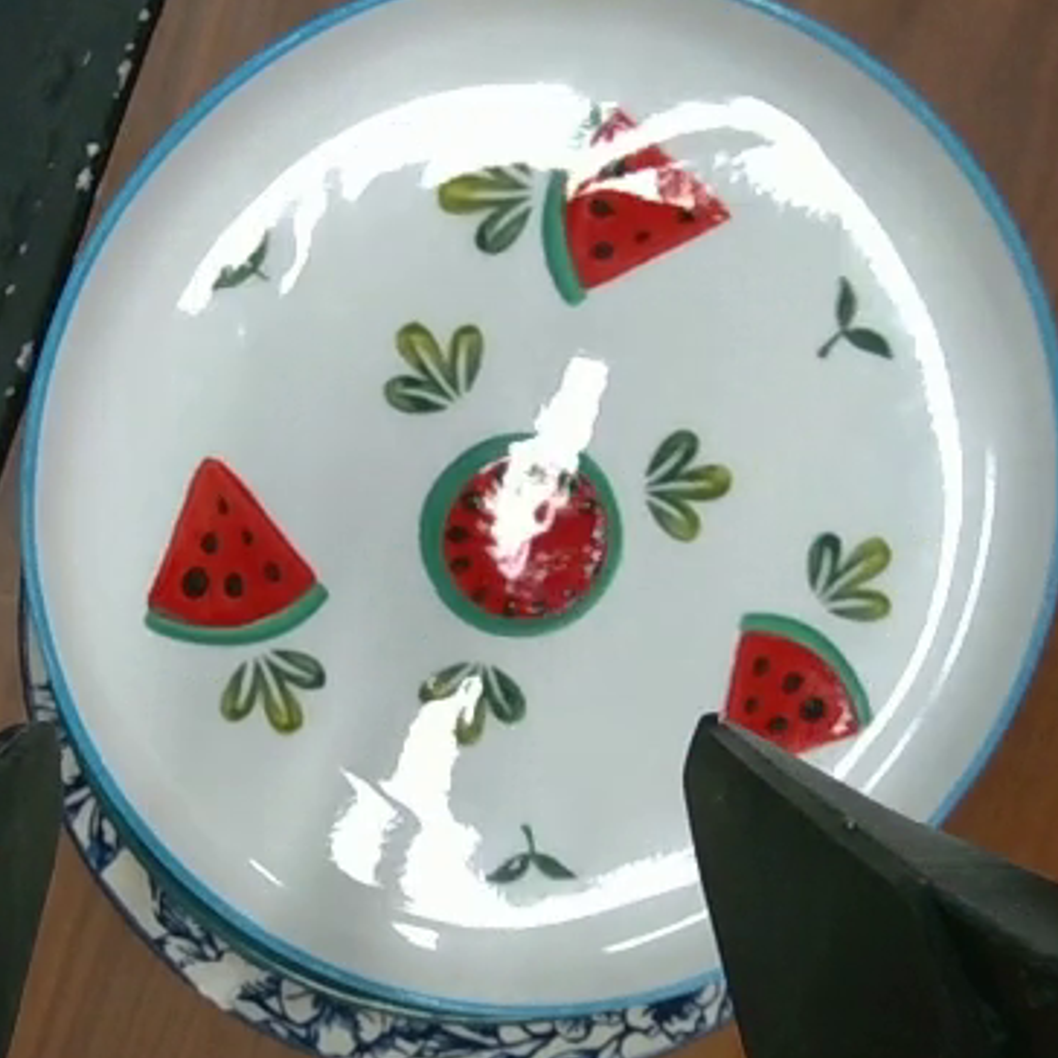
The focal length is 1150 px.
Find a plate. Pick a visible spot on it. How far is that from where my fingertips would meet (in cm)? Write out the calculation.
Where the fingertips would meet: at (369, 745), depth ≈ 14.9 cm
Plate: at (547, 379), depth ≈ 22.8 cm
Forward = object depth - fingertip depth = 22.8 - 14.9 = 7.9 cm
Right of the fingertips ≈ 3.5 cm
Down from the fingertips ≈ -6.3 cm
Total distance = √(forward² + right² + down²) = √(7.9² + 3.5² + (-6.3)²) = 10.7 cm
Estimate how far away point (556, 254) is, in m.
0.223
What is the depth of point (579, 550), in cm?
23.5
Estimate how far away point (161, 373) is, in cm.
21.8
